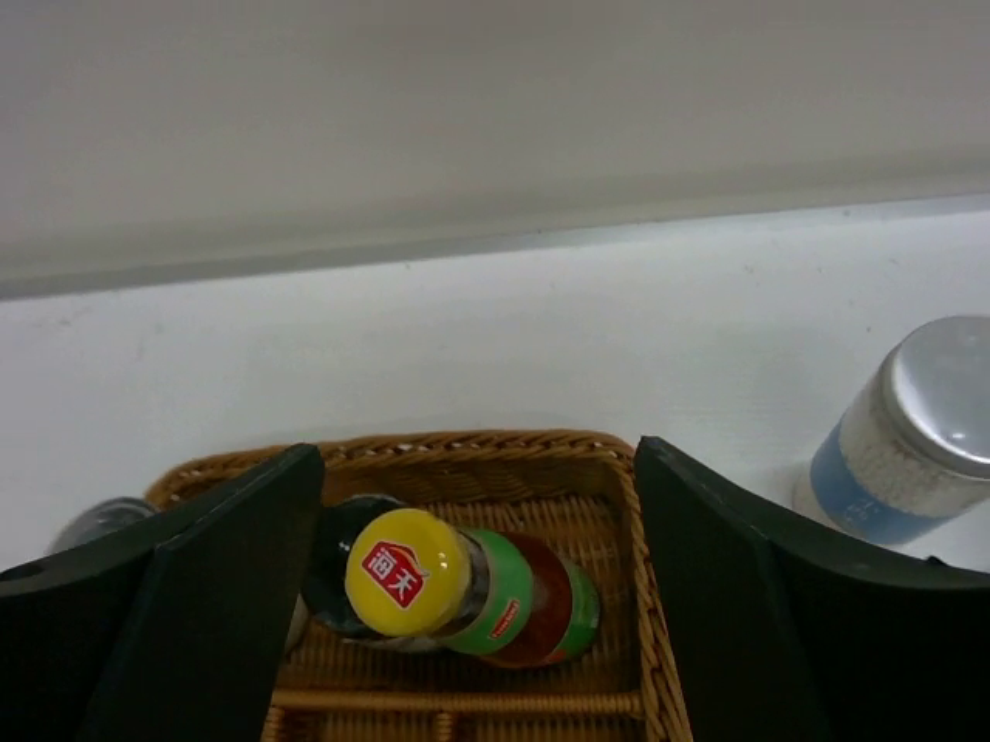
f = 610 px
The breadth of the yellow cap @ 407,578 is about 4 cm.
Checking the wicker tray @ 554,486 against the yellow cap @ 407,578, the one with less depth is the yellow cap.
